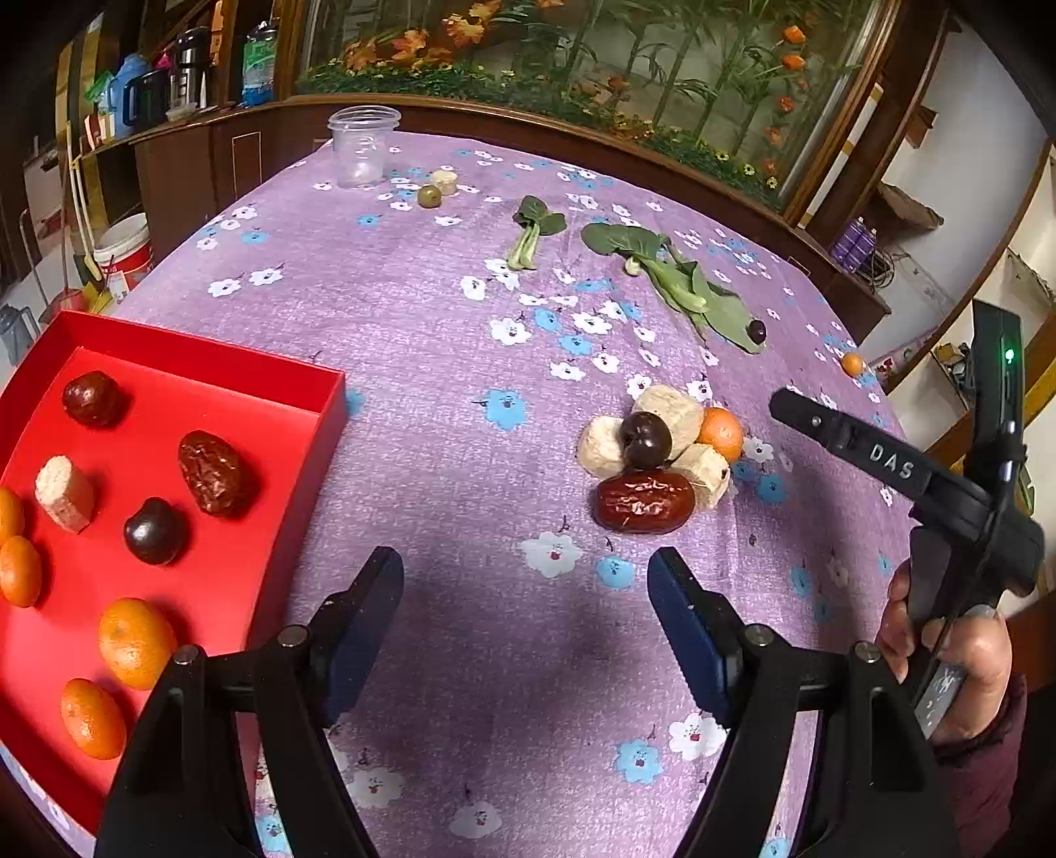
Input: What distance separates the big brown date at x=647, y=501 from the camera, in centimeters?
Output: 17.7cm
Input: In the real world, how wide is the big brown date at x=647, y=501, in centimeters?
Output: 2.9cm
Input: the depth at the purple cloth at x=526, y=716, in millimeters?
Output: 132mm
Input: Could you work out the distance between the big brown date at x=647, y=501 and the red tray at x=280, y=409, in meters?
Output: 0.182m
